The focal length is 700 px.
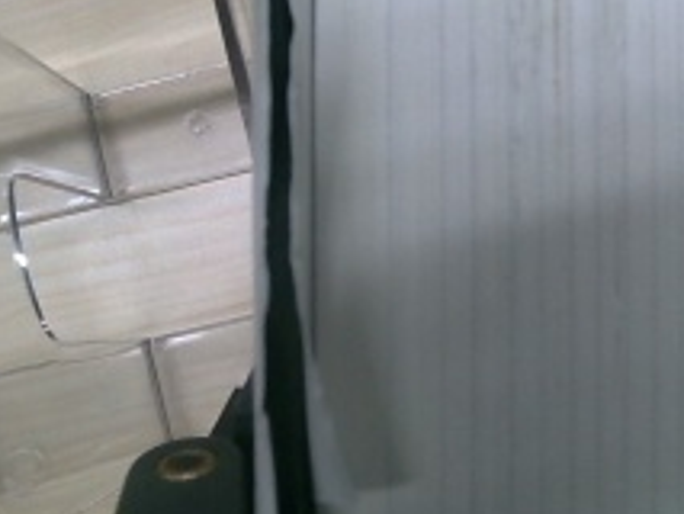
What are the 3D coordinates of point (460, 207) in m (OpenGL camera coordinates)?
(0.012, 0.005, -0.067)

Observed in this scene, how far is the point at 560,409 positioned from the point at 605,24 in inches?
1.48

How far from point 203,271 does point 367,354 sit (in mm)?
216

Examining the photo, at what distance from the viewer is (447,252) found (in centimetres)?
6.7

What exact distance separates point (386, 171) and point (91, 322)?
236mm

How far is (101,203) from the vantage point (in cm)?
28.1

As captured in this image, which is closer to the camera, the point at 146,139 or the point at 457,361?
the point at 457,361

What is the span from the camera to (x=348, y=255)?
0.225ft

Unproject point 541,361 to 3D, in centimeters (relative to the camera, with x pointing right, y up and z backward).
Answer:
(1.9, -1.0, -6.6)

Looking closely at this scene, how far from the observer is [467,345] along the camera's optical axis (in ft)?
0.219

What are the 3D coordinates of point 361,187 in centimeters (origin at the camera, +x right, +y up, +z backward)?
(0.2, 0.7, -6.9)

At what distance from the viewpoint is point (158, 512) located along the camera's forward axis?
0.222ft

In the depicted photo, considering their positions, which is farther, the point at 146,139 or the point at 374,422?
the point at 146,139

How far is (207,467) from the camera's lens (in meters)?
0.075

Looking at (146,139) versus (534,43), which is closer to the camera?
(534,43)

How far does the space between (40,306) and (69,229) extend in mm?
32

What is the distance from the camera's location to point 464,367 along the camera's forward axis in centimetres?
6.7

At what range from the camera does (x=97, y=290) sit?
28.0 cm

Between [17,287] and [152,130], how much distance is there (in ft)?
0.263

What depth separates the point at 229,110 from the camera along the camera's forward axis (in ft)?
0.913
